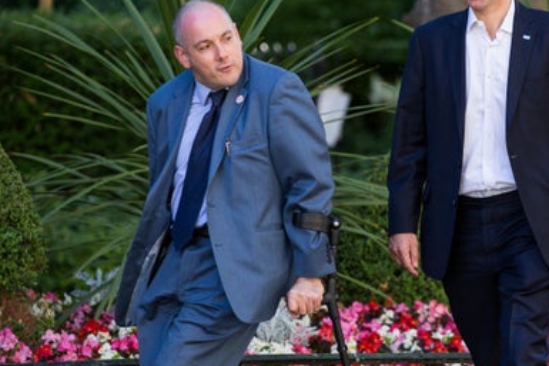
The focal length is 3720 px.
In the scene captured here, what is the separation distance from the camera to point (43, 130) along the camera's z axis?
2727cm

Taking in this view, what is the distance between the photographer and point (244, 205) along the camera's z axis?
12049 millimetres

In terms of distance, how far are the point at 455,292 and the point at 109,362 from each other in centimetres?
198

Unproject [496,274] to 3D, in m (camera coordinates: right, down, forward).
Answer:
(0.75, 0.31, 12.50)

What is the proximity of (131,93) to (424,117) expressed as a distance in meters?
15.2

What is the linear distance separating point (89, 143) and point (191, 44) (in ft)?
52.9

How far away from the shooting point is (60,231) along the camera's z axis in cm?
2332

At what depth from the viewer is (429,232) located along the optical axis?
1258cm

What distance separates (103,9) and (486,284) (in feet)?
113

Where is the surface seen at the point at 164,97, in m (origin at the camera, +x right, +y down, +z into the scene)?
(-0.37, -0.29, 12.59)

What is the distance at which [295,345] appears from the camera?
1698 centimetres

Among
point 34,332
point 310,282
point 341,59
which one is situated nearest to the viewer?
point 310,282

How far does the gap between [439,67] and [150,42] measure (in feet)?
18.1

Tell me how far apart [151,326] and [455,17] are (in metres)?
1.54

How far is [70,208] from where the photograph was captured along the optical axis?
2210 centimetres

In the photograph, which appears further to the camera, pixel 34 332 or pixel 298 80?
pixel 34 332

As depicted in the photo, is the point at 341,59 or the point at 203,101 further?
the point at 341,59

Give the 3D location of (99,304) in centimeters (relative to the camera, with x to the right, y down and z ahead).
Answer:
(-83, 57, 1759)

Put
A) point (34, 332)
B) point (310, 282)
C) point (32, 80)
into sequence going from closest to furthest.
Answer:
point (310, 282)
point (34, 332)
point (32, 80)

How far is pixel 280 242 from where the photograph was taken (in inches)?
479

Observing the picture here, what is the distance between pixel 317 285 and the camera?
1196cm

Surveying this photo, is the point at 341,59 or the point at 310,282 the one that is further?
the point at 341,59

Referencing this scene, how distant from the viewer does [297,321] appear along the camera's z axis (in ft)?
57.7
